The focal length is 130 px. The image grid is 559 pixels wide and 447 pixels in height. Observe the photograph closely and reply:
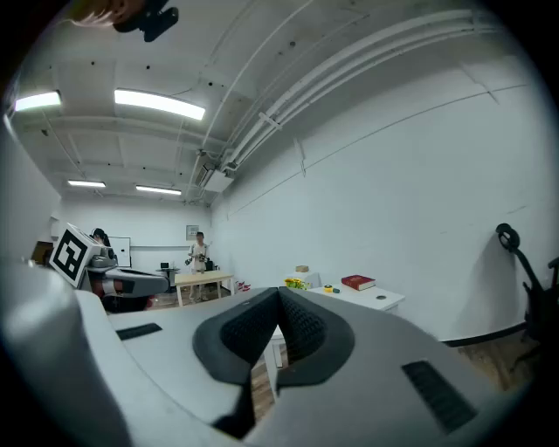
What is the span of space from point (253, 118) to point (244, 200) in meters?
1.74

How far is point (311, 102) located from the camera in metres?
1.25

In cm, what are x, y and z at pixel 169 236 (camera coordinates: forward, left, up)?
(387.5, 375.6, -47.8)

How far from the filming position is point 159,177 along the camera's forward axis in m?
3.17

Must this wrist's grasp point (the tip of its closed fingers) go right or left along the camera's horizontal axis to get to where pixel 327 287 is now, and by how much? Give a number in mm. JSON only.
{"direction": "right", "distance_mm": 427}

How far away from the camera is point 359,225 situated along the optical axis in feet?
3.94

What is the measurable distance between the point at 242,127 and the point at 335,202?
1.96m

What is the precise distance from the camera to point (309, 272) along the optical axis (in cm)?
143.4

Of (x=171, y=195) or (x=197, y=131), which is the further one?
(x=171, y=195)

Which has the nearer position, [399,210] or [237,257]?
[399,210]

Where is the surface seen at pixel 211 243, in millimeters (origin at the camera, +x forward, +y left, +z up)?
(4815, 2515, -803)

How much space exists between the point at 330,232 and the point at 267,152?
76.89 inches

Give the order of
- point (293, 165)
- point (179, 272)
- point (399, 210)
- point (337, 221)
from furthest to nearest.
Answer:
1. point (179, 272)
2. point (293, 165)
3. point (337, 221)
4. point (399, 210)

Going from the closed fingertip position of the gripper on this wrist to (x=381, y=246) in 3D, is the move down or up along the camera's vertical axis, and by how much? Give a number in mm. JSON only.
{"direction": "down", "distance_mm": 170}

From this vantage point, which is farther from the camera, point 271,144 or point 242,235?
point 242,235

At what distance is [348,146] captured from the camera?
1.29 m

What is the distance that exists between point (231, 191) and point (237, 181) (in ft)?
1.40

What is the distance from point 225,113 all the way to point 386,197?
2.91m

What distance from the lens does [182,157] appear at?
275.9 centimetres

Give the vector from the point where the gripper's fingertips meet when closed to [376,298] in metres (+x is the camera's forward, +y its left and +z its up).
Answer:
(0.576, -0.669, -0.448)

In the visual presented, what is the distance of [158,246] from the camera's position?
3.56 metres

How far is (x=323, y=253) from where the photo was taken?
1480 millimetres

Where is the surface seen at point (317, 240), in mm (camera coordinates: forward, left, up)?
(1555, -493, -219)

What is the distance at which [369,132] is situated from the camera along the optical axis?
3.564 ft

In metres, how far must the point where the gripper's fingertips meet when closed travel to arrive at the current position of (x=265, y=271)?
2.35

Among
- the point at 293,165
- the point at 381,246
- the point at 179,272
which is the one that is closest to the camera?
the point at 381,246

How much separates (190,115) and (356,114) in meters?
2.10
